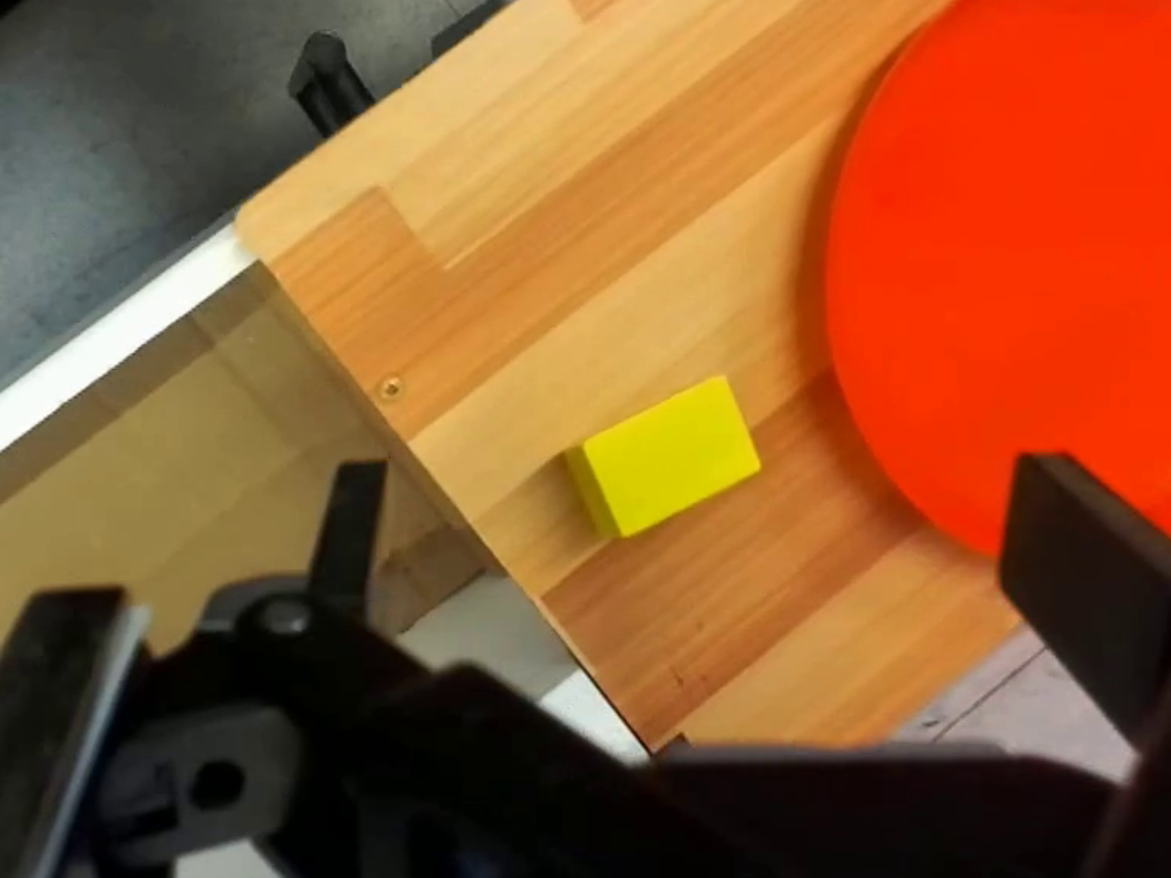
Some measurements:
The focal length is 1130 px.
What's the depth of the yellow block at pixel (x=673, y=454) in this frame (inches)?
Approximately 11.4 inches.
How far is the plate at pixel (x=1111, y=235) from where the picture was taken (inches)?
Estimated at 13.2 inches.
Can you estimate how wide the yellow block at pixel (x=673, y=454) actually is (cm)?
Just about 2.8 centimeters.
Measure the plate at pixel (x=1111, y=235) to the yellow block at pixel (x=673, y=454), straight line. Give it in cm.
It comes to 15.5 centimeters.
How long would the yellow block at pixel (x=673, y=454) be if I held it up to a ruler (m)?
It's 0.046 meters long.
